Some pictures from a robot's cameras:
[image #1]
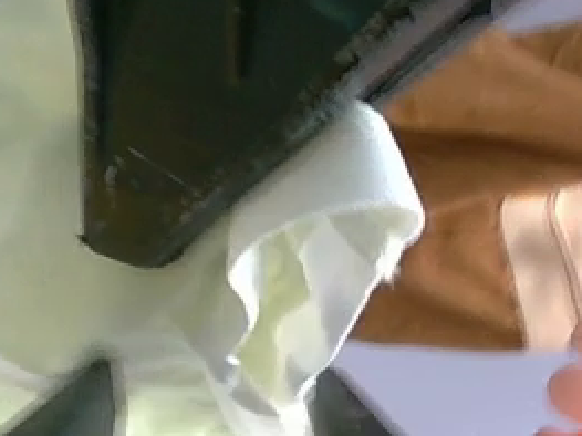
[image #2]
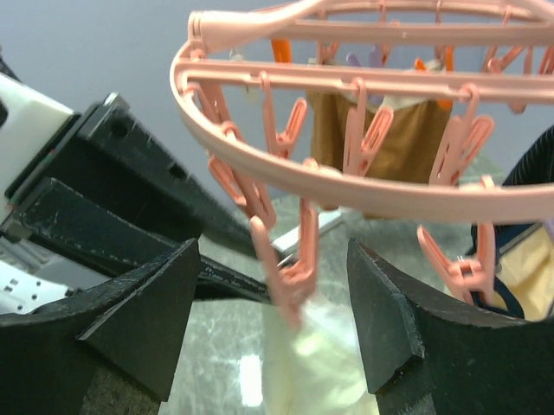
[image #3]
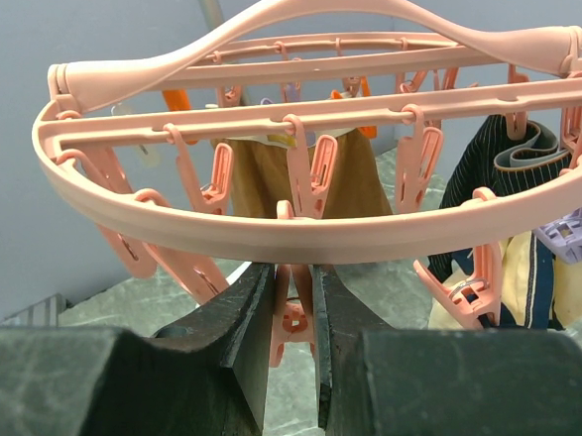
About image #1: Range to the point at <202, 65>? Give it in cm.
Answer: About 11.0 centimetres from the camera.
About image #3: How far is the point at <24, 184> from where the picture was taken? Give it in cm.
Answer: Estimated at 57.5 centimetres.
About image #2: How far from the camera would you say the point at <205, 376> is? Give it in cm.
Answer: Around 50.3 centimetres.
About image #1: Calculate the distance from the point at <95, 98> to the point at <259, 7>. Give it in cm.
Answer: Approximately 2.8 centimetres.
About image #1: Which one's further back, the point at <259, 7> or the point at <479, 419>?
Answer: The point at <479, 419> is the more distant one.
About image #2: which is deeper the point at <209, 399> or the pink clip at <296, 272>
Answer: The point at <209, 399> lies farther out.
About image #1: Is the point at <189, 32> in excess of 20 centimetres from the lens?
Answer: No
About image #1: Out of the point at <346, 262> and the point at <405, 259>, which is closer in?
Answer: The point at <346, 262>.
